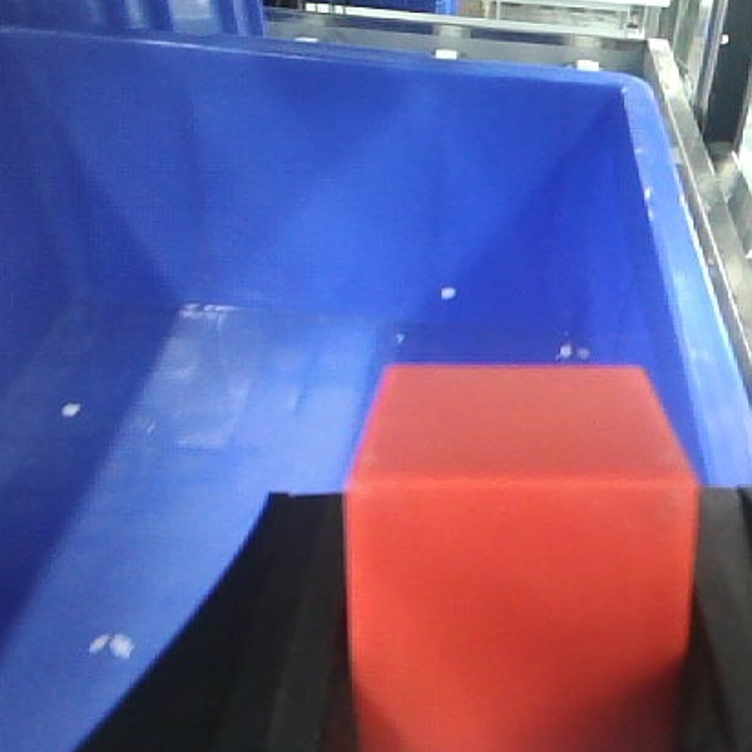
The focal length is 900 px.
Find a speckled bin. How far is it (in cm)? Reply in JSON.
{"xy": [167, 229], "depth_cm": 53.4}
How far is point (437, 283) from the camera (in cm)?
55.2
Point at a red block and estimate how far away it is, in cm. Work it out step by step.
Position in the image: (515, 539)
Edge pixels: (347, 568), (694, 568)
Size in the image = 694 - 347 = 347 px
Actual size ≈ 3.3 cm
Distance from the camera = focal length * actual size / size in the image = 900 * 3.3 / 347 = 8.6 cm
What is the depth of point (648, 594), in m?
0.089
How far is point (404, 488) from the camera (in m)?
0.082
